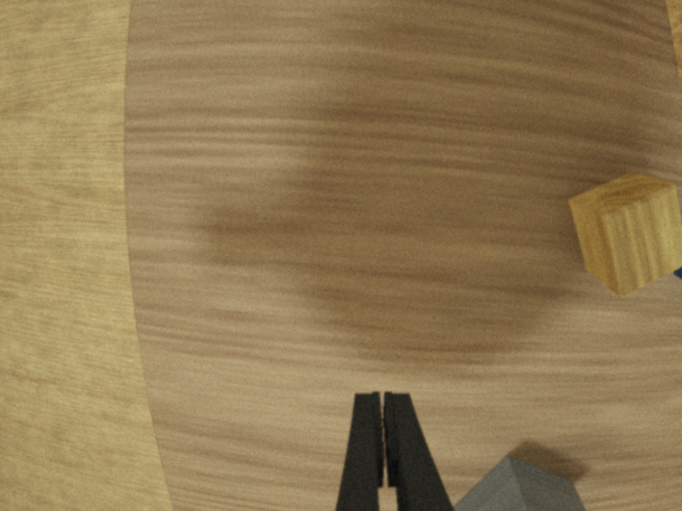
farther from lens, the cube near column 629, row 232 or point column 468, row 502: point column 468, row 502
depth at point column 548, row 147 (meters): 0.112
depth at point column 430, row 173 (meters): 0.117
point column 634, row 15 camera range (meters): 0.098
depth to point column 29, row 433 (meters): 1.110
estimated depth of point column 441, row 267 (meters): 0.124
